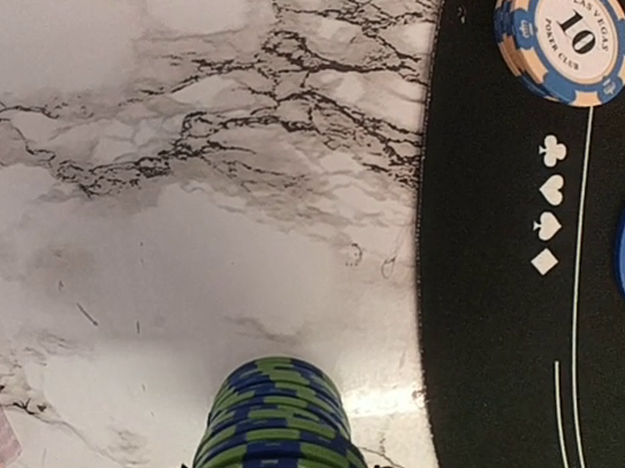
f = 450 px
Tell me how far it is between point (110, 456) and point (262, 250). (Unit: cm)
approx. 9.3 cm
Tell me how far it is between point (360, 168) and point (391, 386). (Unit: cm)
approx. 6.6 cm
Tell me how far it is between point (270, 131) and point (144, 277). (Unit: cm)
approx. 5.5 cm
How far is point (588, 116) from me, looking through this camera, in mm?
approx. 117 mm
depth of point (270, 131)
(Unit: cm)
approx. 11.9 cm
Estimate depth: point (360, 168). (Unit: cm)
approx. 12.1 cm
